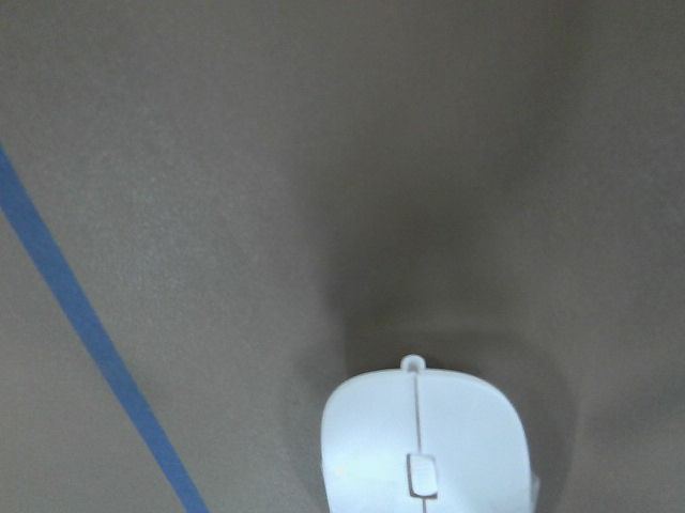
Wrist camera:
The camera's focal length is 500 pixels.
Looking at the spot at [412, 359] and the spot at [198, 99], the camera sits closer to the spot at [198, 99].
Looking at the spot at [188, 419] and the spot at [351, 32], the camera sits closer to the spot at [351, 32].
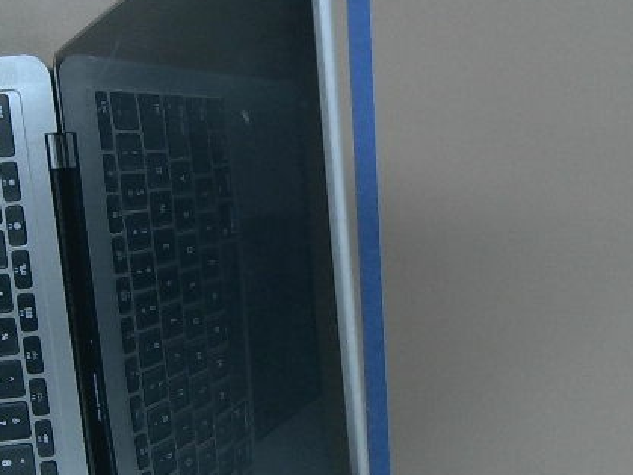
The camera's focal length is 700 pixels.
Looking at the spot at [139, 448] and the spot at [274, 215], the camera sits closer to the spot at [274, 215].
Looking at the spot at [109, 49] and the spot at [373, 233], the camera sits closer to the spot at [109, 49].
